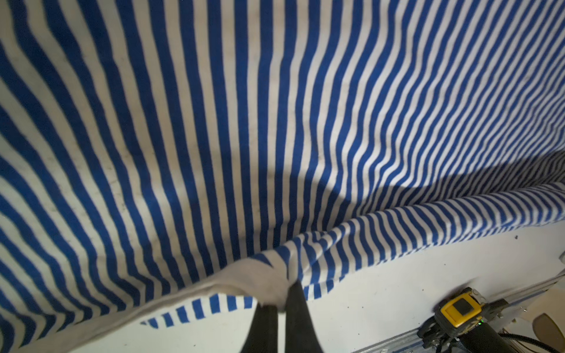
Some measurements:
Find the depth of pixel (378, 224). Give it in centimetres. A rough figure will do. 15 cm
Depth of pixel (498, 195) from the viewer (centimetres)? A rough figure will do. 17 cm
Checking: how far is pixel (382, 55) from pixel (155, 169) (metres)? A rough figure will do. 0.13 m
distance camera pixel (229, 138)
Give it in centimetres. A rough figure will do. 10 cm
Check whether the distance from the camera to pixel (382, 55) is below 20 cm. Yep
